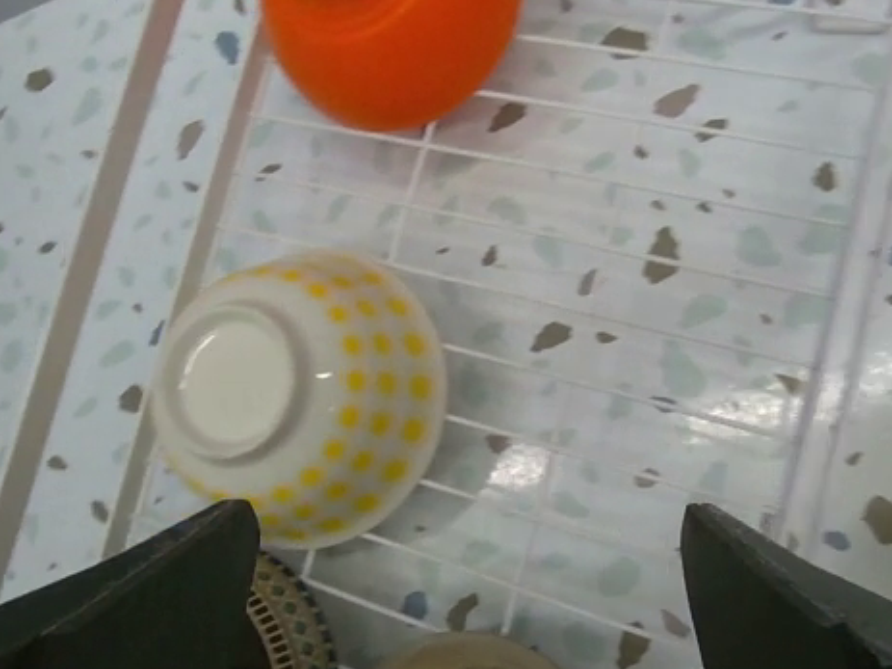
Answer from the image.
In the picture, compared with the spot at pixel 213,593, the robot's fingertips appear higher.
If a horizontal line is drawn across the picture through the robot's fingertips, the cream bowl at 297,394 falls above it.
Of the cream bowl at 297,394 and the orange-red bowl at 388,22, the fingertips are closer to the cream bowl.
